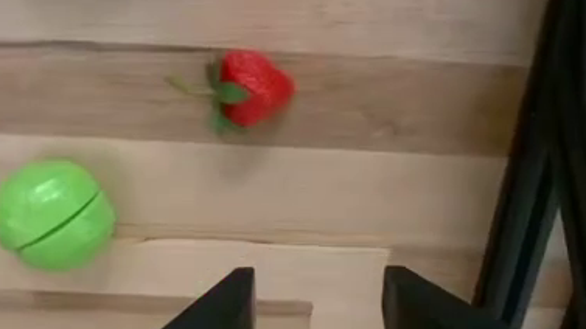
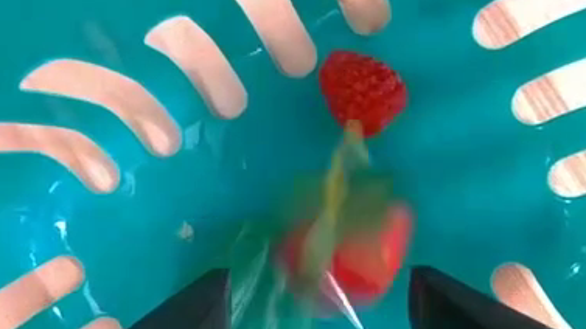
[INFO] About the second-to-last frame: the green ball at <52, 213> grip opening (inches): 1.8
